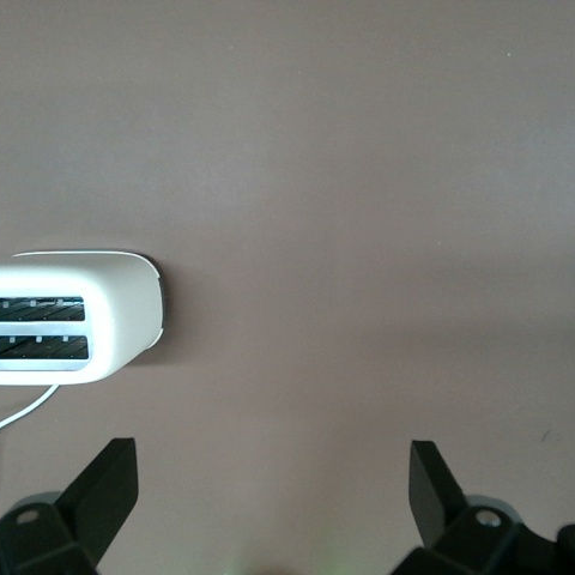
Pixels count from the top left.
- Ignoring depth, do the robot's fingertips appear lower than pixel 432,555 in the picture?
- No
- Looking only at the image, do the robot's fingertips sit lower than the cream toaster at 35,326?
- Yes
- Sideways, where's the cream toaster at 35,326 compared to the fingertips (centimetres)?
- Left by 28.0 cm
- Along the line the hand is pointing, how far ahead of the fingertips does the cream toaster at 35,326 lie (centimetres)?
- 33.8 cm
